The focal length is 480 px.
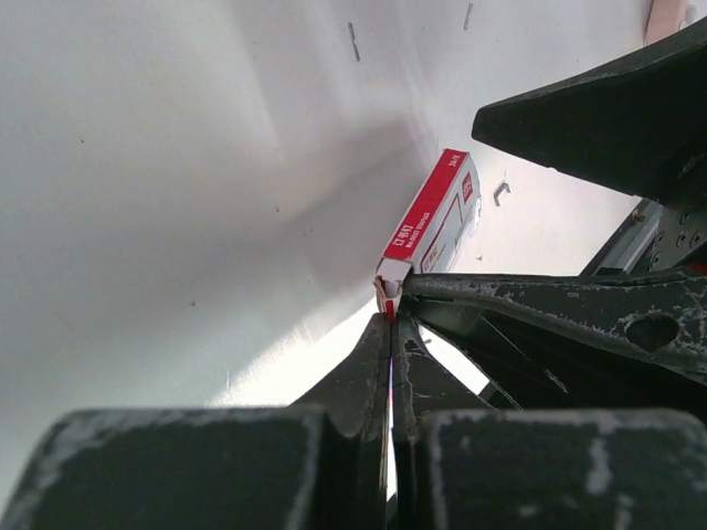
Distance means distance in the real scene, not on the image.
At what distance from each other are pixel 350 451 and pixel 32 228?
0.098 meters

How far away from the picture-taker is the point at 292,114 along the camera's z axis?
5.91 inches

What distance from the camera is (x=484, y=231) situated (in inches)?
9.11

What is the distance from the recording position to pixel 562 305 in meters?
0.101

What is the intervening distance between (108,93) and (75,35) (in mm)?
13

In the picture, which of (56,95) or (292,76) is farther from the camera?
(292,76)

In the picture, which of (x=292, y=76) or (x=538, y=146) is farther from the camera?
(x=538, y=146)

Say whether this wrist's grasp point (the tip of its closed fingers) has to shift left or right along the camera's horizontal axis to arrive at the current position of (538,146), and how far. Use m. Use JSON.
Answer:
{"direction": "right", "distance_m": 0.059}

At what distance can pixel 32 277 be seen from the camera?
0.110 metres

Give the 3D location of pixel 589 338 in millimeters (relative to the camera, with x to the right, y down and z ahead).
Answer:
(49, 15, 94)

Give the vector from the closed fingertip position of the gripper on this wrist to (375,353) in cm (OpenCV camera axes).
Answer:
(-0.7, 0.1, -4.3)

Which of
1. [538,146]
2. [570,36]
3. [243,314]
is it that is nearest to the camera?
[243,314]

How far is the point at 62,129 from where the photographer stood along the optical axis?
0.111 metres

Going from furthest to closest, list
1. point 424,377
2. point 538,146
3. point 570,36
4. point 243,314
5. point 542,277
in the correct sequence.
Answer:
point 570,36
point 538,146
point 243,314
point 542,277
point 424,377

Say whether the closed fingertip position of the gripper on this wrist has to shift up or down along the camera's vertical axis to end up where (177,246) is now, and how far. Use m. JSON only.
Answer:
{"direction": "up", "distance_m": 0.023}

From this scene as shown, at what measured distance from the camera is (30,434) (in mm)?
113

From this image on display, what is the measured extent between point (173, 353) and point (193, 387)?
1.2 cm

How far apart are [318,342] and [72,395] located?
0.073 m

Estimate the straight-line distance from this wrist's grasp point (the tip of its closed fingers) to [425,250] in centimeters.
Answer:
2.6

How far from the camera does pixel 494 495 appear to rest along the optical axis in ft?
0.096

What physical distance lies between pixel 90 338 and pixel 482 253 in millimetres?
172

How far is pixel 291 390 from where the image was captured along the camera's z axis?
0.161 m

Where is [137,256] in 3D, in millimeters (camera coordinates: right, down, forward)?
(-53, -2, 124)

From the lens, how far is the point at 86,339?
118 millimetres

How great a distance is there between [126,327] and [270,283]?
0.042m

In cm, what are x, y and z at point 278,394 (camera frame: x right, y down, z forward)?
(-2.4, 4.2, 15.7)

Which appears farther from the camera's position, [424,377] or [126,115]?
[126,115]
